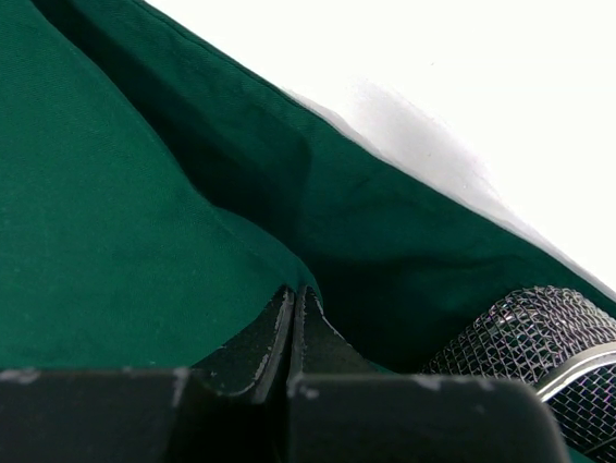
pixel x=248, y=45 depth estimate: 17 cm.
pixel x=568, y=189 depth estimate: 19 cm.
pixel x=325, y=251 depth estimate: 20 cm.
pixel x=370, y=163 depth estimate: 19 cm.
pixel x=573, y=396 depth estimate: 21 cm.
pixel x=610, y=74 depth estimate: 17 cm.
